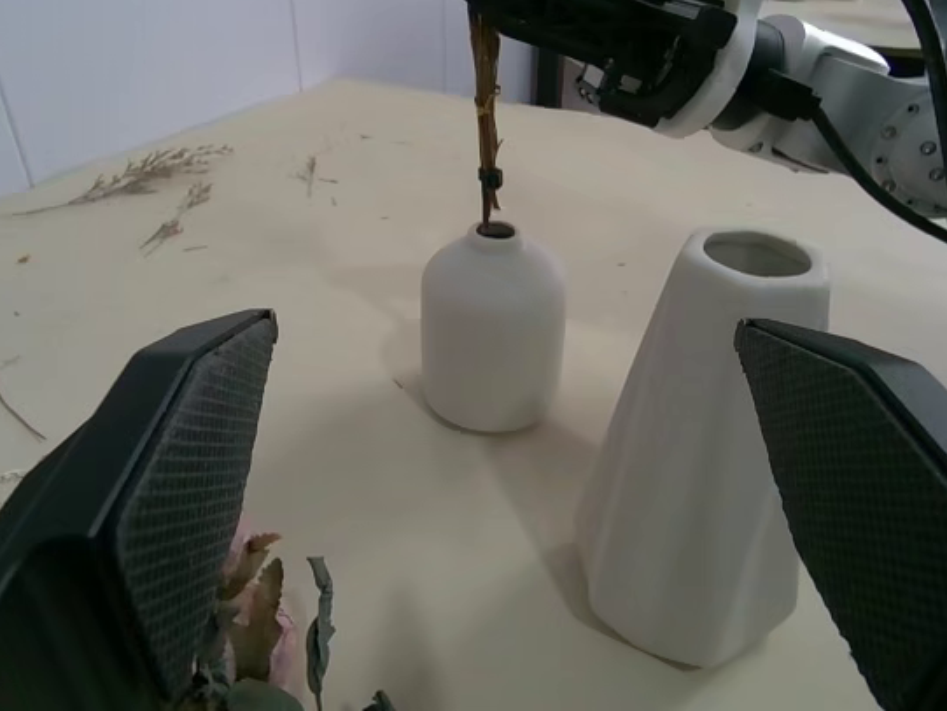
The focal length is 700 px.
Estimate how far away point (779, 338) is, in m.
0.09
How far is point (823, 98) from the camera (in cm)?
29.1
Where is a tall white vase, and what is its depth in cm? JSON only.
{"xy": [683, 540], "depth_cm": 22.1}
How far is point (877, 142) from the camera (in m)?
0.29
